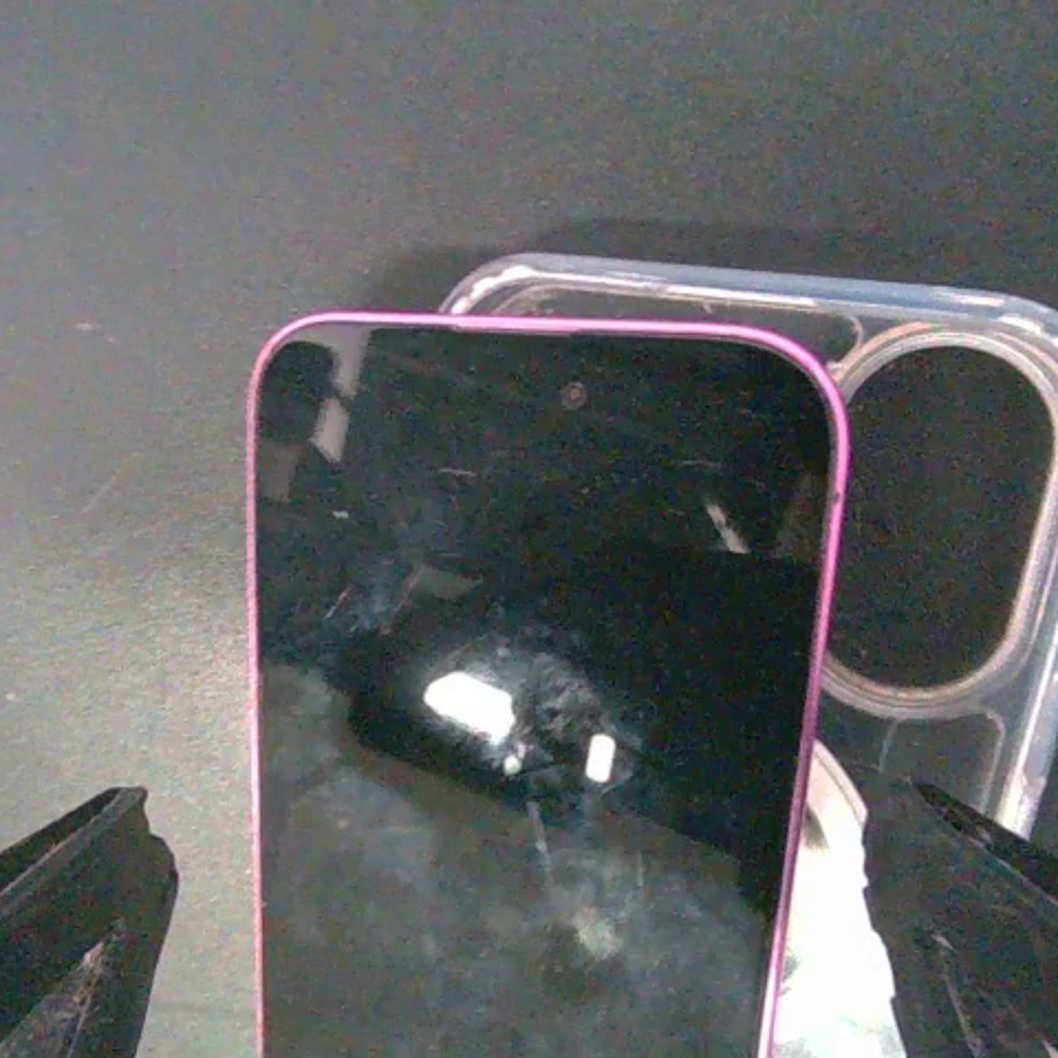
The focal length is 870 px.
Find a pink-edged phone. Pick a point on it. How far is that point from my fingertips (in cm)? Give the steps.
Where the fingertips would meet: pixel (516, 832), depth ≈ 9.6 cm
Pink-edged phone: pixel (547, 538), depth ≈ 9.4 cm
Forward = object depth - fingertip depth = 9.4 - 9.6 = -0.2 cm
Right of the fingertips ≈ 0.3 cm
Down from the fingertips ≈ -3.3 cm
Straight-line distance = √(forward² + right² + down²) = √((-0.2)² + 0.3² + (-3.3)²) = 3.3 cm
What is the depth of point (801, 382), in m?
0.08
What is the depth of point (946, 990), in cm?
8.0
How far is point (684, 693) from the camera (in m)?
0.09
